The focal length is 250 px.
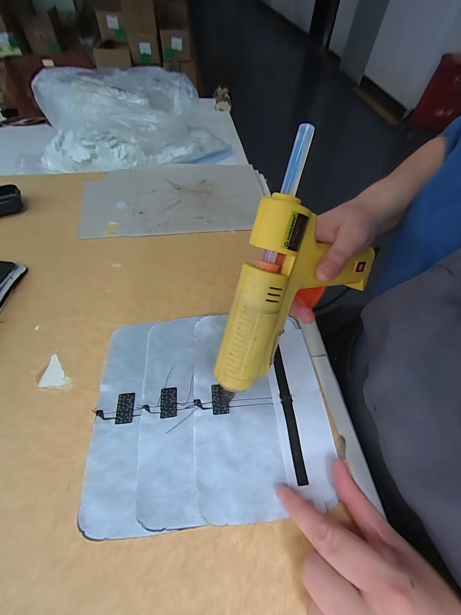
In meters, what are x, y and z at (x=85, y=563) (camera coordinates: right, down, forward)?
(-0.107, 0.190, 0.189)

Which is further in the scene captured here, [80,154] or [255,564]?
[80,154]

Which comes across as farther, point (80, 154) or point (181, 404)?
point (80, 154)

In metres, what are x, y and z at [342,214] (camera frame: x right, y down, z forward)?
(0.108, -0.090, 0.243)

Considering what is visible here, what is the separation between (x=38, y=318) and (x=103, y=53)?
101.33 inches

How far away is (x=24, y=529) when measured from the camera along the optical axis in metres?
0.198

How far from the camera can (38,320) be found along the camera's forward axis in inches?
12.00

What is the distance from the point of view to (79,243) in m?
0.383

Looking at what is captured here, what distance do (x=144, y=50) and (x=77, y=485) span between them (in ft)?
9.420

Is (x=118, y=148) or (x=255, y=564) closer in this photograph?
(x=255, y=564)

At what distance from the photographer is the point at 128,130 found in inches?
21.02

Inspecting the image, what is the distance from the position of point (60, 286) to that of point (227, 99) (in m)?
0.878

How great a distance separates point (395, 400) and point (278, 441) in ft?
0.353

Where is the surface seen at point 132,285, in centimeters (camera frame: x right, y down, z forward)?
(-13.2, -2.9, 34.3)

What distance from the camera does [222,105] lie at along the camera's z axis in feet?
2.790

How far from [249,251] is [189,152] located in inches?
15.01

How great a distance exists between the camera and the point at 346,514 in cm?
21.0

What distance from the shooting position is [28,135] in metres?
0.682

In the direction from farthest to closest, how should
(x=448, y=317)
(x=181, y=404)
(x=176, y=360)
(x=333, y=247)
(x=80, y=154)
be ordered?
(x=80, y=154) → (x=176, y=360) → (x=181, y=404) → (x=333, y=247) → (x=448, y=317)

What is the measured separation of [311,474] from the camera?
0.227 m

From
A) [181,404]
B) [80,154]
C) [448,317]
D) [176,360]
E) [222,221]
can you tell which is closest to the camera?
[448,317]

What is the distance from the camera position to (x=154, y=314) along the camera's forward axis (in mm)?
318

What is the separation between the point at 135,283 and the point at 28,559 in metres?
0.271
